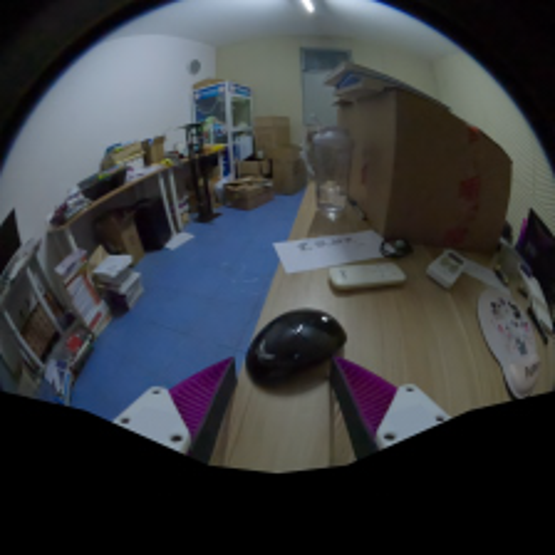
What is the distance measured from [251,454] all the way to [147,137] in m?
2.875

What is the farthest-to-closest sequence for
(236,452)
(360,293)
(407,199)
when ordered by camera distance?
(407,199) > (360,293) > (236,452)

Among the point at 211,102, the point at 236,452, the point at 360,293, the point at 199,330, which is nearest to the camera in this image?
the point at 236,452

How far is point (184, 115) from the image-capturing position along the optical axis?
223.5 cm

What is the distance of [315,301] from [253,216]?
7.393 feet

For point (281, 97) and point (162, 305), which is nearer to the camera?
point (162, 305)

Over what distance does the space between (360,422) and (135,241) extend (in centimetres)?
210.5

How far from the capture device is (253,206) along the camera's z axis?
8.472 feet

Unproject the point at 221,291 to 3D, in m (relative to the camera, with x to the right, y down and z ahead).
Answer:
(-0.373, 0.094, 1.409)

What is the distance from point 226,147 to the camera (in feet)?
8.777

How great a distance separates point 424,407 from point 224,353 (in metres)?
1.073

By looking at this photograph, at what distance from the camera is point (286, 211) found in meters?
2.480

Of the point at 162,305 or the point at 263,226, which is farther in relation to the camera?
the point at 263,226

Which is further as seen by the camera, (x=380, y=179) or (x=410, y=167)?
(x=380, y=179)

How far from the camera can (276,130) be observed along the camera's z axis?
256.6 centimetres

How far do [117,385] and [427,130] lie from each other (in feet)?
4.951

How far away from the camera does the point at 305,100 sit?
256.4cm

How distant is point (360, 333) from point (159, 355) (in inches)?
43.80

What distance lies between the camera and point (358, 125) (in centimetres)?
43.1

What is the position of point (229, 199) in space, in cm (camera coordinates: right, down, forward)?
(-62.6, -99.6, 262.0)

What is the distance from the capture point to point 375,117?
320 mm

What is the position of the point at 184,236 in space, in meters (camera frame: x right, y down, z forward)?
(-0.965, -0.417, 2.074)

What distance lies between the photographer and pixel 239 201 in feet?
8.370
